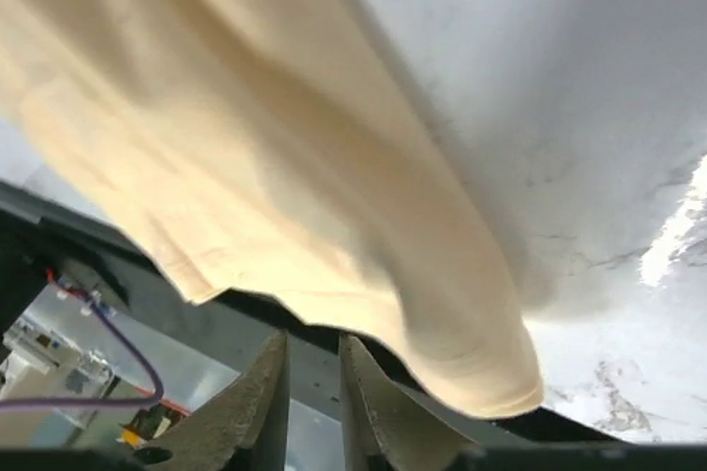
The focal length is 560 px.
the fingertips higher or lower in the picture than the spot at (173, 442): Higher.
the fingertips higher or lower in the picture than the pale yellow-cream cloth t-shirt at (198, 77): Lower.
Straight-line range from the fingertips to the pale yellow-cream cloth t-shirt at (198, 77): 0.07m.
